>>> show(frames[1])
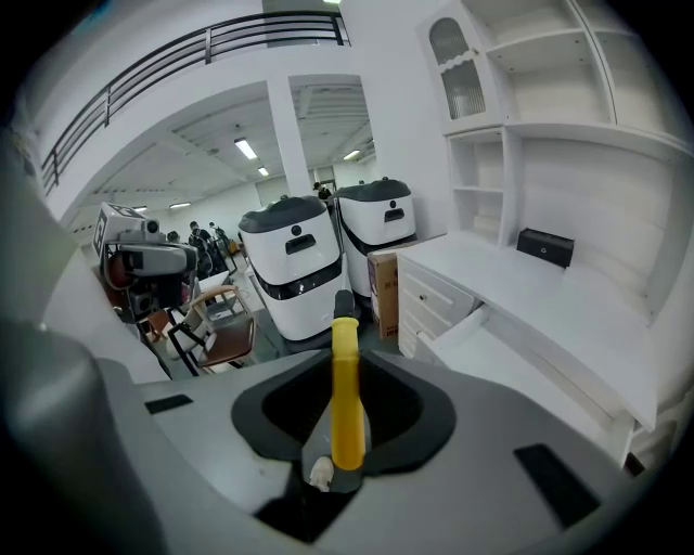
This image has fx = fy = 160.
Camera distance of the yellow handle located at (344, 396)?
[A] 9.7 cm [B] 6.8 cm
A
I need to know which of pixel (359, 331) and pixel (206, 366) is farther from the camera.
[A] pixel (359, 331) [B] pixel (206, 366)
A
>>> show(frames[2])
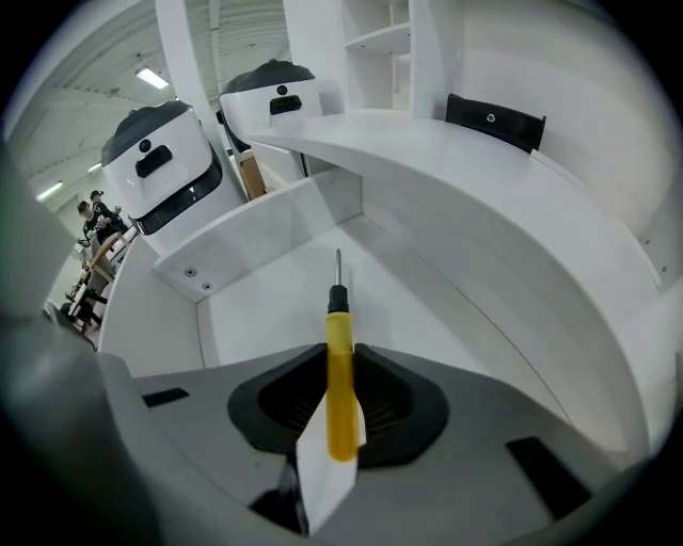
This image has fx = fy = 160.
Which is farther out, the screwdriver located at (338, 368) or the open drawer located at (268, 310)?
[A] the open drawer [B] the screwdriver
A
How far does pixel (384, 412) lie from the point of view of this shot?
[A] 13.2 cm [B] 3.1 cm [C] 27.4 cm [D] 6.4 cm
D
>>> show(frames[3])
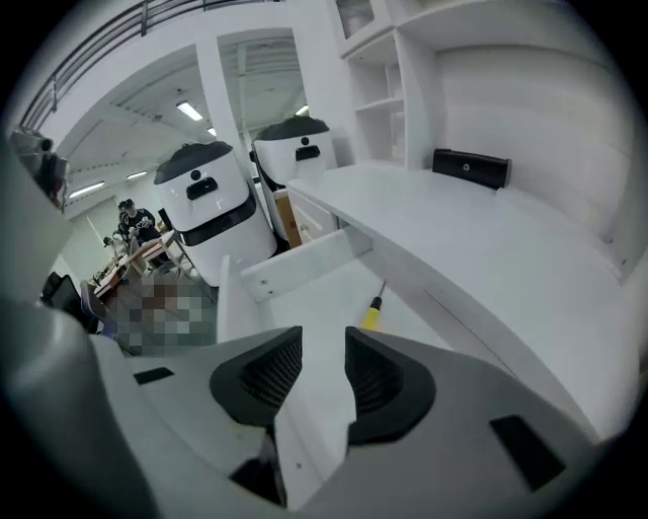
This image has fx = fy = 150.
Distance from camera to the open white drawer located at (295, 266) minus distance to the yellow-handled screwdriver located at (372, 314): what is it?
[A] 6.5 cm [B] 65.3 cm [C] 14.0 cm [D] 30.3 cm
A
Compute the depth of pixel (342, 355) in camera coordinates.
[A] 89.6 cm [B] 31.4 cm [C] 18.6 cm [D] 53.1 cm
C
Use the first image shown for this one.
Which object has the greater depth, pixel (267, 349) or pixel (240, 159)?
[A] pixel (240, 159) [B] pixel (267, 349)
A
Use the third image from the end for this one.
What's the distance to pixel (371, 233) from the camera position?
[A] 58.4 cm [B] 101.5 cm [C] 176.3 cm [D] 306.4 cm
B
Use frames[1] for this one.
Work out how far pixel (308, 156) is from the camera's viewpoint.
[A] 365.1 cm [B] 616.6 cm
A
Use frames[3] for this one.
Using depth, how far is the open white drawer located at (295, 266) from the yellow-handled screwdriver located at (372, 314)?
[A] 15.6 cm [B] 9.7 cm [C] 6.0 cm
A
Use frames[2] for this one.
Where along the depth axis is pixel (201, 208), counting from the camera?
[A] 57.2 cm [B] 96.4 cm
A
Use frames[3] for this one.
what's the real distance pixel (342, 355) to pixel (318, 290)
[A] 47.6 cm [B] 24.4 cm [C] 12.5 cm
C
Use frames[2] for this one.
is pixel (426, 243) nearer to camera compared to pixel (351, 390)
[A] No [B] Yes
A
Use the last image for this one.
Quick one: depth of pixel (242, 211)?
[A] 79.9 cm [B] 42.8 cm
A
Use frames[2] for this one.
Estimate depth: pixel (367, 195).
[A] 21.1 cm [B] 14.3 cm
A
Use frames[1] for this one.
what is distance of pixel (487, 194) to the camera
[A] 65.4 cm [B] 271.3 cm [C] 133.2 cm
A
